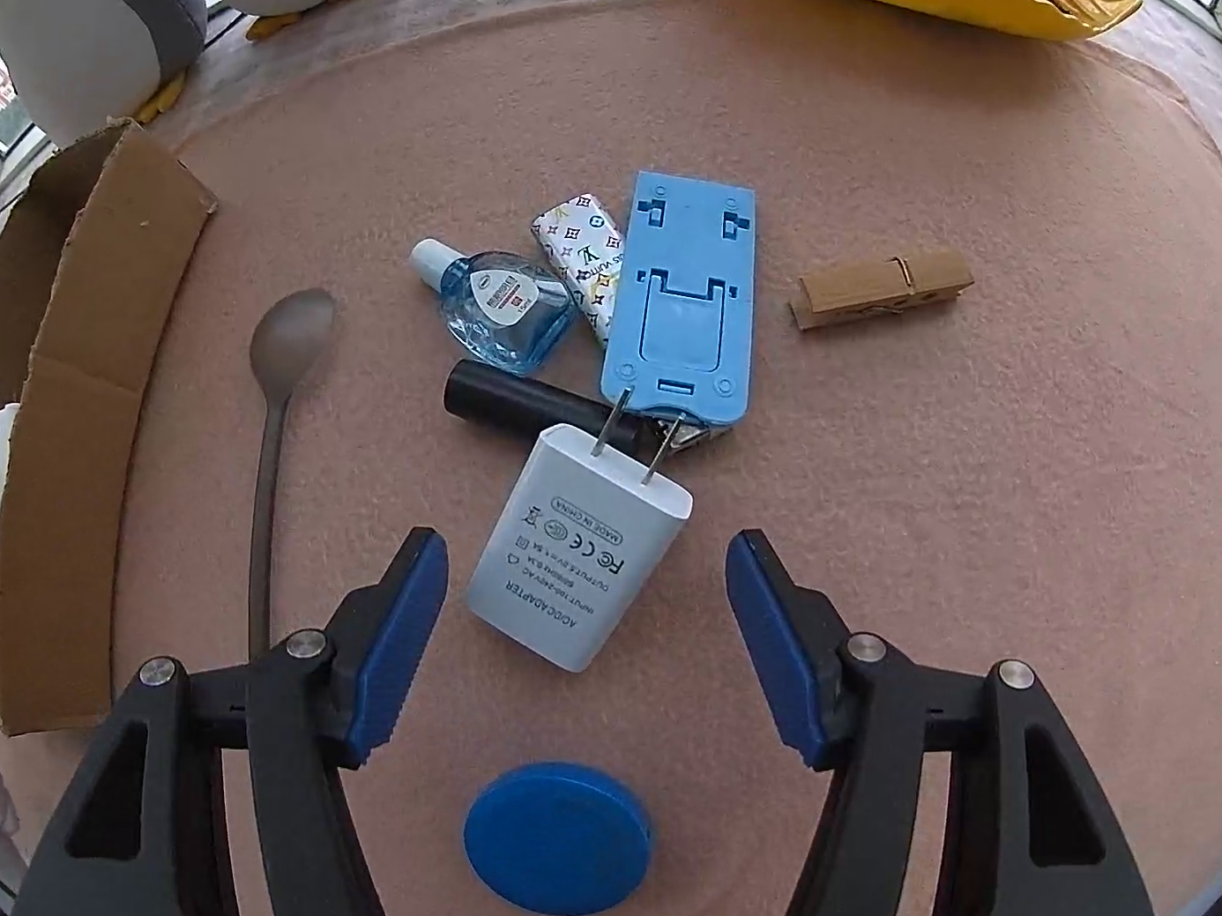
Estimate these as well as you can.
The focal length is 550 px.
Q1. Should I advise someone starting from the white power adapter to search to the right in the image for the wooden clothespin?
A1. yes

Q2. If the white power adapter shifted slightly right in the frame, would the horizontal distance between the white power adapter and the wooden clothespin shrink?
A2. yes

